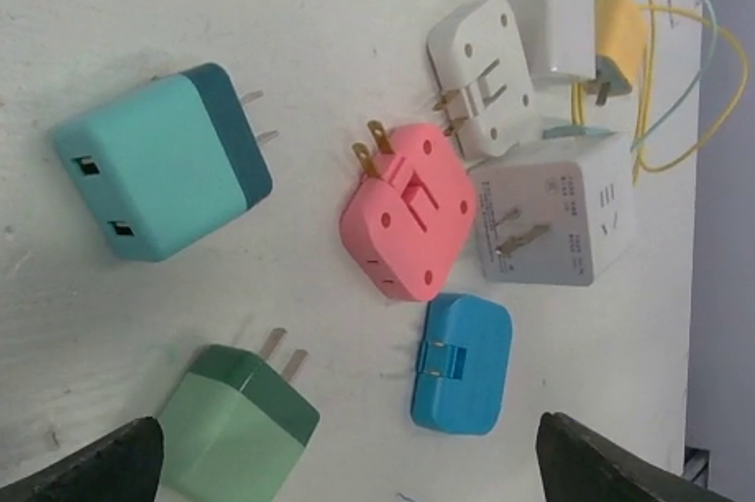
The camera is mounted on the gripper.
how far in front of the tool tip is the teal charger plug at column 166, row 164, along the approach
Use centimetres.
5.9 centimetres
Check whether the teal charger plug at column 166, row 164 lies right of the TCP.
no
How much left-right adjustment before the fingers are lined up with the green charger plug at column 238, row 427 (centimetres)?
3.5 centimetres left
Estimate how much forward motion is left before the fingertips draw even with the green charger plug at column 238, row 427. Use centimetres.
2.1 centimetres
